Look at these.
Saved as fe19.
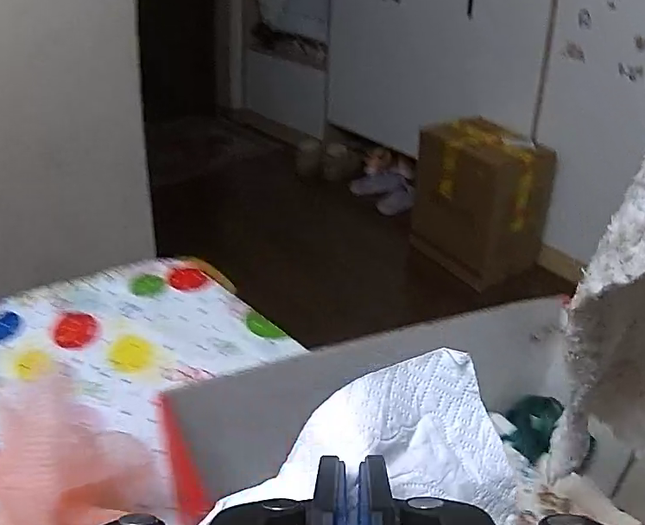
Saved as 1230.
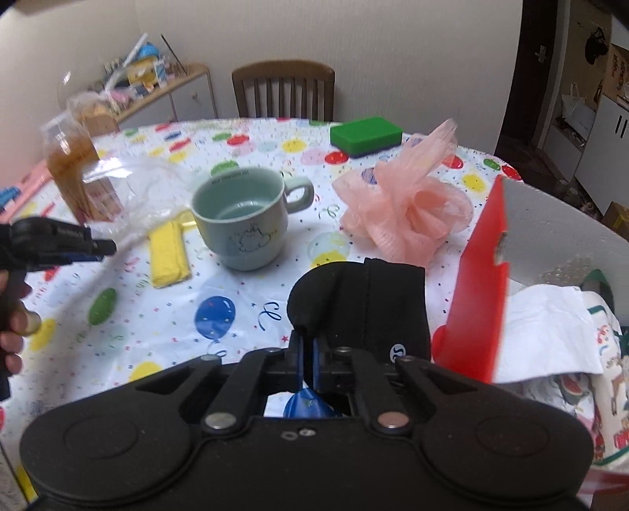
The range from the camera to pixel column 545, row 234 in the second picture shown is 0.20 m.
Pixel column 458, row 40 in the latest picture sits 0.73 m from the camera.
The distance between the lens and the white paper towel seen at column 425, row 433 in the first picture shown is 0.16 m.
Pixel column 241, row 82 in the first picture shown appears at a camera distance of 3.08 m.
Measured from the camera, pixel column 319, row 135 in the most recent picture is 0.47 m away.
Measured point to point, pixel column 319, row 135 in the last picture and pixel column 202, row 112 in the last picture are 0.86 m apart.
